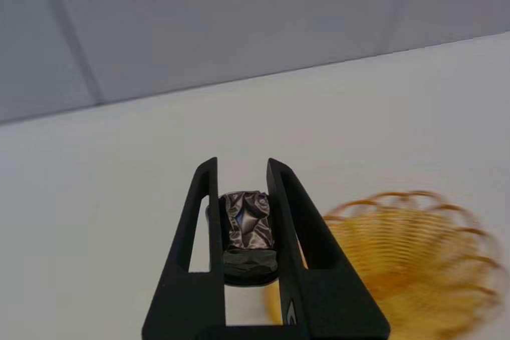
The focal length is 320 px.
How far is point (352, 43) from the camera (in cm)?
45.2
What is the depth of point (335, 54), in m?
0.46
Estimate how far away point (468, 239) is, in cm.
25.4
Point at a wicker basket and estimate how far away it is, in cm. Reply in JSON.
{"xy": [422, 253], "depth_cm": 26.4}
